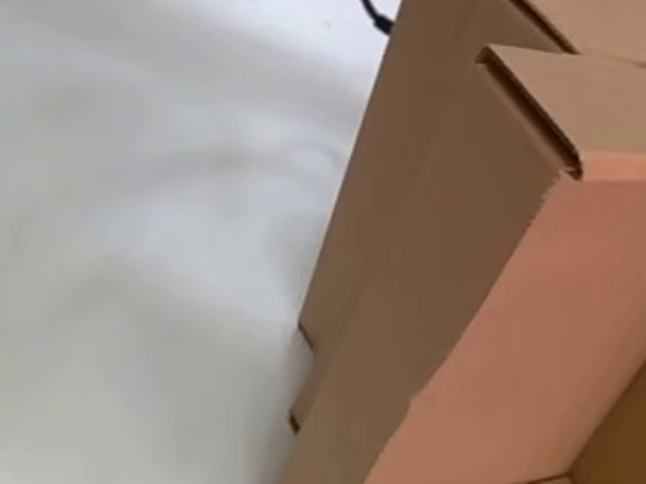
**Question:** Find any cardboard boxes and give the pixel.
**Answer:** [631, 312]

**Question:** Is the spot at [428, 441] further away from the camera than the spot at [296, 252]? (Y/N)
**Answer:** N.

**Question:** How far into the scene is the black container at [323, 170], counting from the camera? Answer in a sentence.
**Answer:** I can't answer that: there isn't a black container in the photo.

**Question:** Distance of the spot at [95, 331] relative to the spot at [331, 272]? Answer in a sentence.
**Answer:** The distance is about 11.4 cm.

